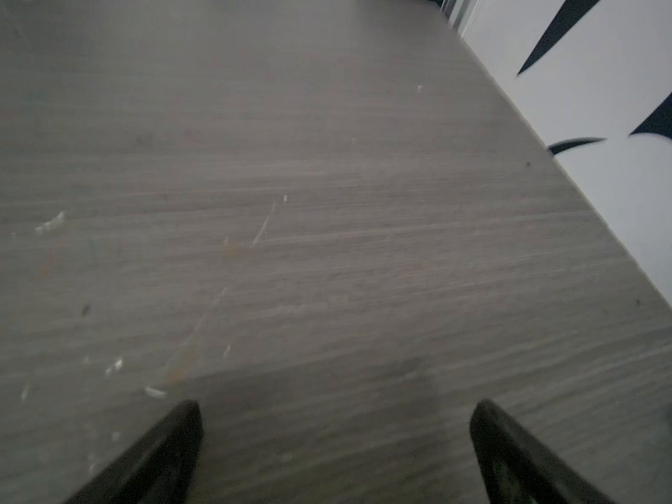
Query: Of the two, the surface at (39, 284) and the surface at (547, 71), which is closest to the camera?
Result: Of the surface at (39, 284) and the surface at (547, 71), nearest the camera position is the surface at (39, 284).
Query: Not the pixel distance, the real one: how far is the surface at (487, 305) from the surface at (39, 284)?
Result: The real-world distance between the surface at (487, 305) and the surface at (39, 284) is approximately 7.9 inches.
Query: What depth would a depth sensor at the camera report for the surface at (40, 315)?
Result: The z-distance from the camera to the surface at (40, 315) is 4.2 inches.
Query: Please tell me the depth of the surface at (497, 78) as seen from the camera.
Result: From the viewpoint of this photo, the surface at (497, 78) is 14.3 inches away.
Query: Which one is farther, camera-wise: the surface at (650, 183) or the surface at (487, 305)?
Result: Of the surface at (650, 183) and the surface at (487, 305), the more remote from the camera is the surface at (650, 183).
